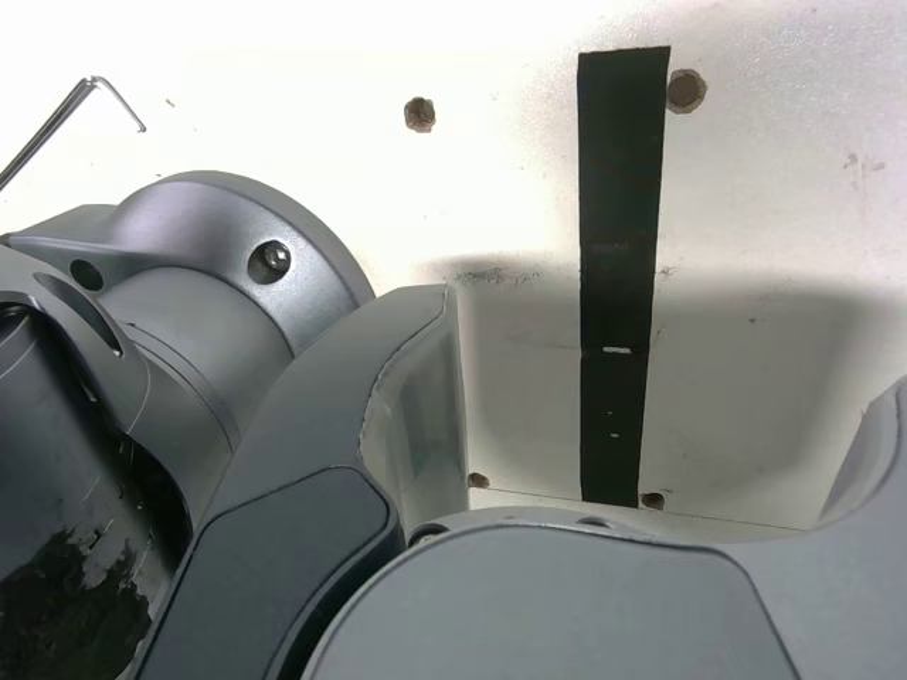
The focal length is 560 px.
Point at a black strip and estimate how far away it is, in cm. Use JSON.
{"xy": [621, 84], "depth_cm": 12.8}
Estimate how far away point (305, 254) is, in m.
0.164
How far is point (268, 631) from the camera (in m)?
0.058
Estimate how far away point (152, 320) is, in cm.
14.0
